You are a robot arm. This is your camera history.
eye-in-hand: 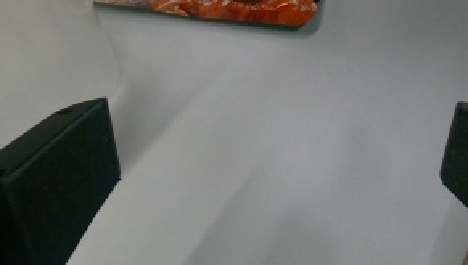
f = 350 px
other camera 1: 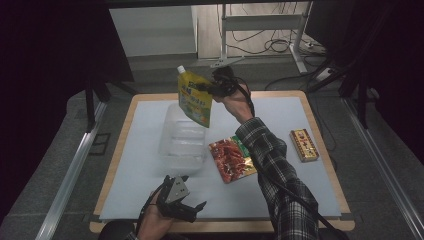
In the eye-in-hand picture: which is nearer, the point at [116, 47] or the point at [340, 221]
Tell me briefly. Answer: Pretty sure it's the point at [340, 221].
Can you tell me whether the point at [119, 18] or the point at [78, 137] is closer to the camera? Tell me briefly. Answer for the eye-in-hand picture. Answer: Pretty sure it's the point at [78, 137].
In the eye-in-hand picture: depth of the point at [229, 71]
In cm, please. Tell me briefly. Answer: It's 18.5 centimetres away.
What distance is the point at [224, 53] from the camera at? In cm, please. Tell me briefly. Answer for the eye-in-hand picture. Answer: It's about 19.2 centimetres away.
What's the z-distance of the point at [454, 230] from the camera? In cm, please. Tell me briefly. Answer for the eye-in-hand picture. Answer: Its depth is about 12.7 centimetres.
